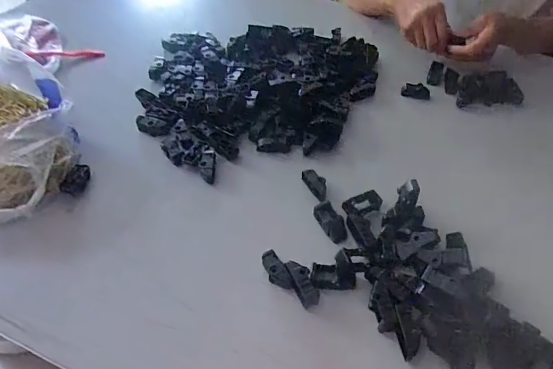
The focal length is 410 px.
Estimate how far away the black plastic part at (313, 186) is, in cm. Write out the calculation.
Endpoints: (302, 171), (325, 199)
Real size: about 4.7 cm
Size in the image = sqrt((325 - 302)^2 + (199 - 171)^2) = 36 px
Distance = focal length * real size / size in the image = 410 * 4.7 / 36 = 53.5 cm
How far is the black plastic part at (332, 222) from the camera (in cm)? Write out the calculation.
Endpoints: (319, 203), (344, 241)
Real size: about 5.3 cm
Size in the image = sqrt((344 - 319)^2 + (241 - 203)^2) = 45 px
Distance = focal length * real size / size in the image = 410 * 5.3 / 45 = 48.3 cm
